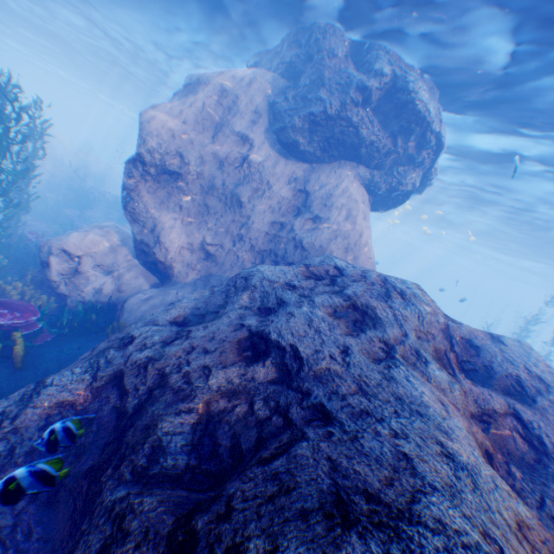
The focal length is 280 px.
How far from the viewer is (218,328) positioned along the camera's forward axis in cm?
515

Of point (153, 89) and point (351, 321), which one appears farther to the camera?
point (153, 89)

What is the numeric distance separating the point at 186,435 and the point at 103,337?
5.20 meters

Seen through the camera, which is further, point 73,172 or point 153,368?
point 73,172

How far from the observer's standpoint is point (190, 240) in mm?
9305

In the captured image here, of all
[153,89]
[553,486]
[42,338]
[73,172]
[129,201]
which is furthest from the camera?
[153,89]

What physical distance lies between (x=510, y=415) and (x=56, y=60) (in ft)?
159

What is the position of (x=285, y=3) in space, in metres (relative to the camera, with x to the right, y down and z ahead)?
(0.29, -9.59, 9.73)

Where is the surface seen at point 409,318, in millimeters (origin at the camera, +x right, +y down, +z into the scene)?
(2389, 739, 4980)

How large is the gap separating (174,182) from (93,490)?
846 centimetres

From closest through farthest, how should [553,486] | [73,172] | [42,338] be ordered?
[553,486] < [42,338] < [73,172]

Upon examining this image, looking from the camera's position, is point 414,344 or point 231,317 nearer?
point 414,344

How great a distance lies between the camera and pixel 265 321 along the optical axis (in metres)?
5.16

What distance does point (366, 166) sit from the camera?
10562 millimetres

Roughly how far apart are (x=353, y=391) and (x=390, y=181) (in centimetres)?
960

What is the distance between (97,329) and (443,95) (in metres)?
14.8

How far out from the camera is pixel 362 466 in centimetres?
254

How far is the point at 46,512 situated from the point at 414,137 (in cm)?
1296

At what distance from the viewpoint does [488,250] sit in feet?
122

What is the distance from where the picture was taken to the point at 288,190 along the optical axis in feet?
33.3

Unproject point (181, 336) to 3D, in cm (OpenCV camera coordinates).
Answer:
(-178, 110, 515)

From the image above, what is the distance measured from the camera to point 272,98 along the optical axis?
34.6ft

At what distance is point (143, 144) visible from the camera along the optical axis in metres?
8.46
